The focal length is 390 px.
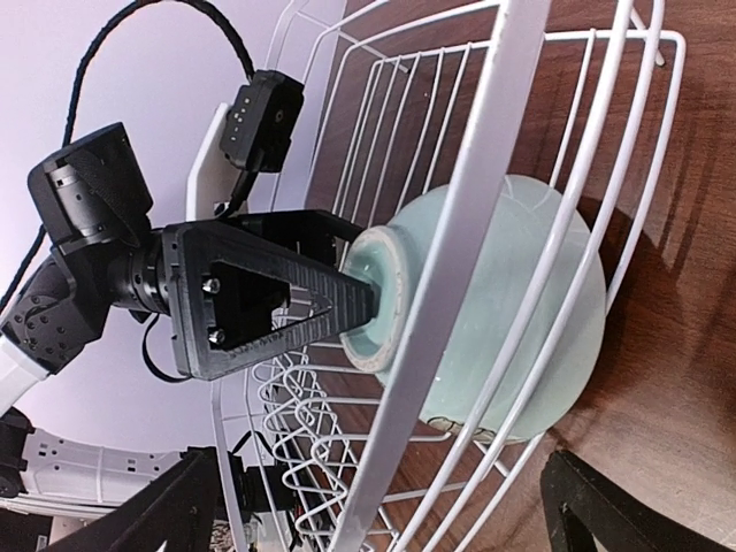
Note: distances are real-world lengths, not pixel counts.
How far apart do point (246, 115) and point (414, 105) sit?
0.16m

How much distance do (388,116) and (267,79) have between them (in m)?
0.18

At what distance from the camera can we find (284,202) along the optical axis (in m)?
0.56

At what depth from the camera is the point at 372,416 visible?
30.2 centimetres

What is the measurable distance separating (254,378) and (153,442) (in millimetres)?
225

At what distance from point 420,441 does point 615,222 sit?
0.581ft

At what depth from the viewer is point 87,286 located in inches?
8.03

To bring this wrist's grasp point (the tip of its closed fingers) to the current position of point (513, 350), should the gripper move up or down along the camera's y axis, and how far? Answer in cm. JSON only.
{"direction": "up", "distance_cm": 3.6}

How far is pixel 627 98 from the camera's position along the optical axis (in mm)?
135

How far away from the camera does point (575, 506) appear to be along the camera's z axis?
7.3 cm

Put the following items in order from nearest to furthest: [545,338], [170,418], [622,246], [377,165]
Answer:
[545,338], [622,246], [377,165], [170,418]

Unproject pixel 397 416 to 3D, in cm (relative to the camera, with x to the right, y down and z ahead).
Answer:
(0.5, 2.9, 7.5)

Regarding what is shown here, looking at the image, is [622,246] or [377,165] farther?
[377,165]

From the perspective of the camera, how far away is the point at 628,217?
5.36 inches

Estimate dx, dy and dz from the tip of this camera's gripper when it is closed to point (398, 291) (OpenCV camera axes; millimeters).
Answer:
(7, -49, 36)

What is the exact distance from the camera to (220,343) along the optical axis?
0.15 m

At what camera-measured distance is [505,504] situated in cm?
17.3

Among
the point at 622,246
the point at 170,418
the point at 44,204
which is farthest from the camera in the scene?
the point at 170,418

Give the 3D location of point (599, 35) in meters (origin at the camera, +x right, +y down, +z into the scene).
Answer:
(0.096, -0.101, 0.124)

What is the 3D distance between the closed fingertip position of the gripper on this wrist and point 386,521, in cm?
21.7

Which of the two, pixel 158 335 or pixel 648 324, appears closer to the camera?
pixel 648 324

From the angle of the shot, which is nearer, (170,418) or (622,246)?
(622,246)

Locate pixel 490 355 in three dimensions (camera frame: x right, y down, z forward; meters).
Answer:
(0.036, 0.025, 0.116)

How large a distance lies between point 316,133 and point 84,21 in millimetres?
415

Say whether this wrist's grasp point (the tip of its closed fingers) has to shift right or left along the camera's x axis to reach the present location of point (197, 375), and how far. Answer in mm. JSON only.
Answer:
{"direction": "left", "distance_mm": 75}

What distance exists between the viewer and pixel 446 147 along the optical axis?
0.25 m
